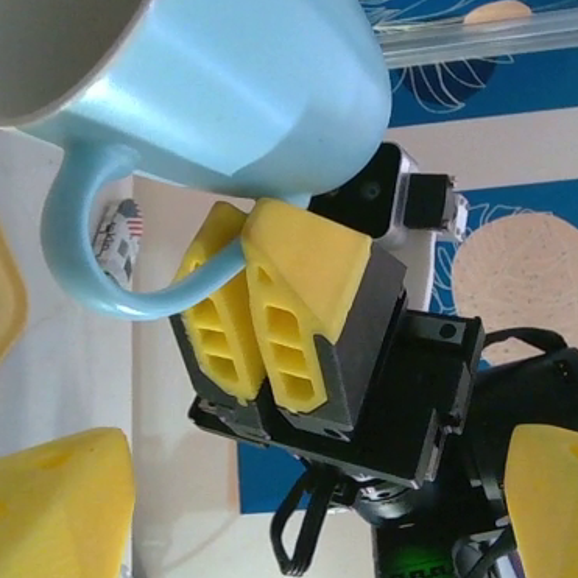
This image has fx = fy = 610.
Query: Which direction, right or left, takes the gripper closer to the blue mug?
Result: left
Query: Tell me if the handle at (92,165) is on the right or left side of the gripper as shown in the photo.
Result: left
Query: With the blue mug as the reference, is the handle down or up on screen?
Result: down
